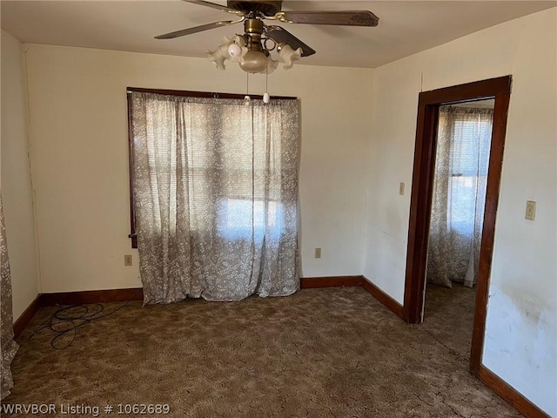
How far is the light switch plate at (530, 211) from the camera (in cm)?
217.8
